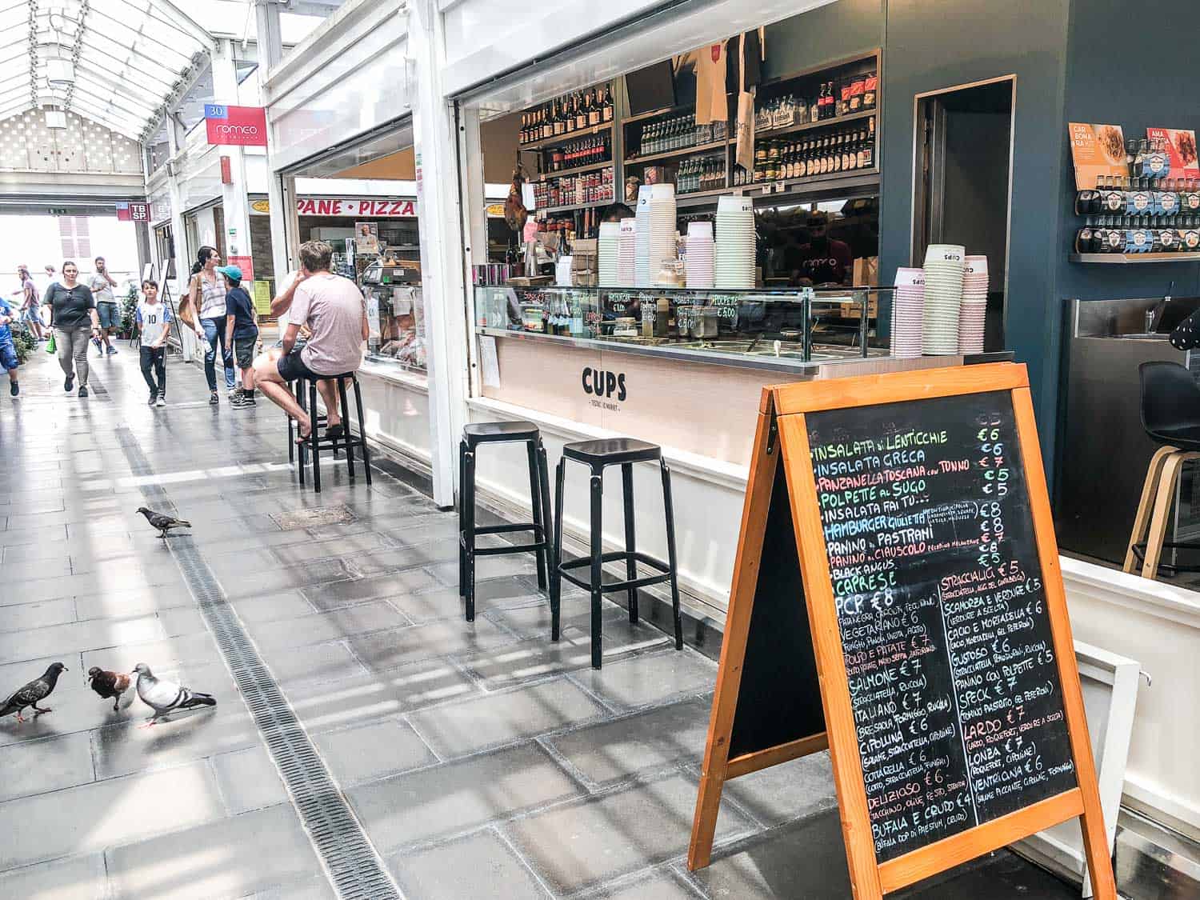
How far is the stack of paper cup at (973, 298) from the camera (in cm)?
360.4
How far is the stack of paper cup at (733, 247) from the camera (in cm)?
394.7
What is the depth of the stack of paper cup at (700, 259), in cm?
407.4
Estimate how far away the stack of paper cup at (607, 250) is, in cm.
463.7
